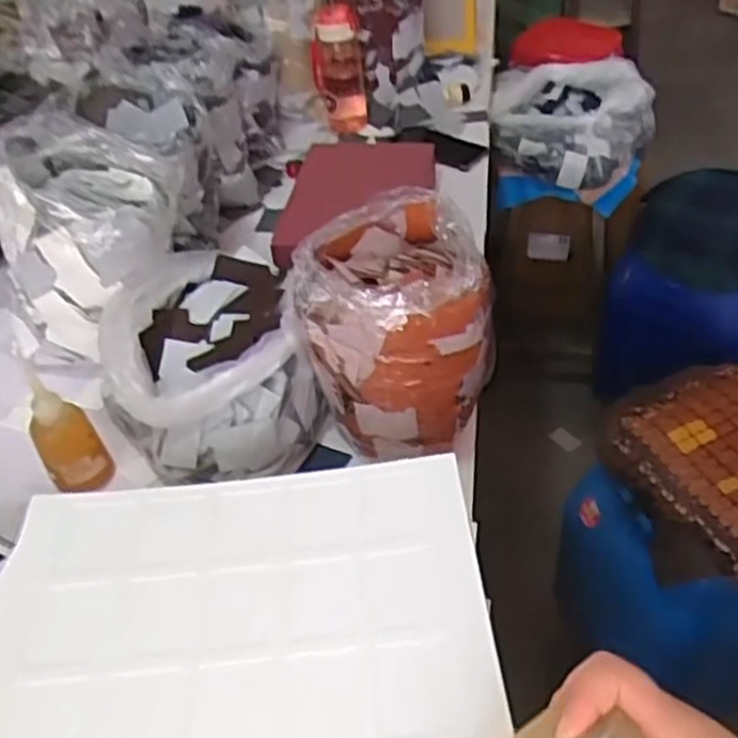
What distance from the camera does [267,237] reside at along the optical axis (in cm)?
125.6

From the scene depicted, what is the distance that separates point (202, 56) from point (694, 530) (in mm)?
1004

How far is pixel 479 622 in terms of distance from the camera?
54.3 centimetres

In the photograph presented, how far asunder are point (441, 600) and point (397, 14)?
1268mm

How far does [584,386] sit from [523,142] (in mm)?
634

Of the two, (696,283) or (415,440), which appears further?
(696,283)

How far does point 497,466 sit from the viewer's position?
1.77m

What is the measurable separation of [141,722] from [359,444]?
1.416 feet

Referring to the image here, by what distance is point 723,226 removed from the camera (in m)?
1.45

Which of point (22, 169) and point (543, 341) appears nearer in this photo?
point (22, 169)

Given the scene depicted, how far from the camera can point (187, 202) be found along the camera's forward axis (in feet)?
3.67

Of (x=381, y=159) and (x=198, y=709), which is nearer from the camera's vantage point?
(x=198, y=709)

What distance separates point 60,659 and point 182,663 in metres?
0.09

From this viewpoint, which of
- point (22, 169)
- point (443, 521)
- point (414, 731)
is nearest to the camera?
point (414, 731)

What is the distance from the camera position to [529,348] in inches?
76.67

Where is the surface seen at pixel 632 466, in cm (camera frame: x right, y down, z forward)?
(35.2, 13.0, 103.6)

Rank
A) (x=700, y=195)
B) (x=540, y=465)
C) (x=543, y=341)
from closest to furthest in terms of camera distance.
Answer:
1. (x=700, y=195)
2. (x=540, y=465)
3. (x=543, y=341)

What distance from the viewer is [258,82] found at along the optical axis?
1.43 metres

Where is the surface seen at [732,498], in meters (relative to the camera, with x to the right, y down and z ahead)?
(0.452, 0.161, 0.956)

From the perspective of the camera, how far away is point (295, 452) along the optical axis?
883 millimetres

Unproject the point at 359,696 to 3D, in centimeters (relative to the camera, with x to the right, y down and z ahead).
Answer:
(-0.6, 21.2, 50.3)

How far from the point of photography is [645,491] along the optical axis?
3.326ft

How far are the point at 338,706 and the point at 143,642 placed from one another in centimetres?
15.0
